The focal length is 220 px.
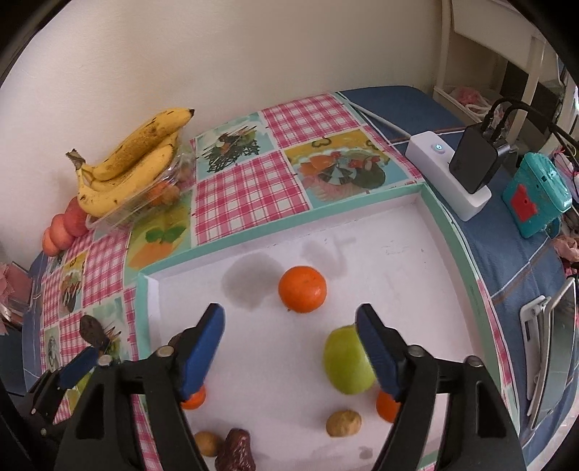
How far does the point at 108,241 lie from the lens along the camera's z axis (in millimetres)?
270

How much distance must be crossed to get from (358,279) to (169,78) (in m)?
0.377

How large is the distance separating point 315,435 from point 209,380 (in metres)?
0.102

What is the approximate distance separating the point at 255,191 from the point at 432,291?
7.98 inches

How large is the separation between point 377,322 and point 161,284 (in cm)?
21.0

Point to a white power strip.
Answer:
(445, 170)

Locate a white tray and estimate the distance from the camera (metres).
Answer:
(426, 261), 0.169 metres

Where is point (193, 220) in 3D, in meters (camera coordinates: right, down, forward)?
(-0.109, -0.033, 0.238)

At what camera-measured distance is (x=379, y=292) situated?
0.551 feet

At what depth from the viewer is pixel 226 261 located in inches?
7.94

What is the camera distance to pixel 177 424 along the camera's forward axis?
0.130 feet

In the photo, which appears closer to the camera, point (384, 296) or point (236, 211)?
point (384, 296)

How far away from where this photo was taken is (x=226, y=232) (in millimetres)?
218

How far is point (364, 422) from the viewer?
0.127 meters

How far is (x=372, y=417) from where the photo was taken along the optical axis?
0.128 m

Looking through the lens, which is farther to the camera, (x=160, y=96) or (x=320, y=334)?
(x=160, y=96)

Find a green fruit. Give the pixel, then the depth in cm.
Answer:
[347,361], 12.1 cm

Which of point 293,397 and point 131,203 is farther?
point 131,203

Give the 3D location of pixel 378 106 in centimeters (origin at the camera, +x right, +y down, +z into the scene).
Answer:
(14.6, -23.1, 28.5)

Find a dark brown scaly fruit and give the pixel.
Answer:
(236, 451)

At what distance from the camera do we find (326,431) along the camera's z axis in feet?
0.426
